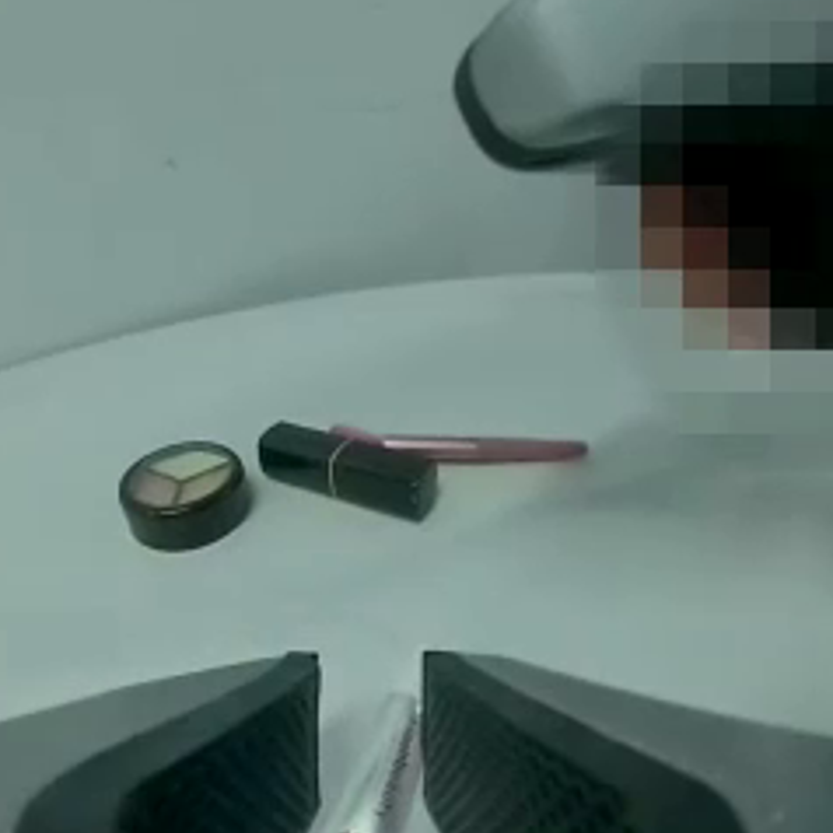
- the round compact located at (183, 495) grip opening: 4.5 centimetres
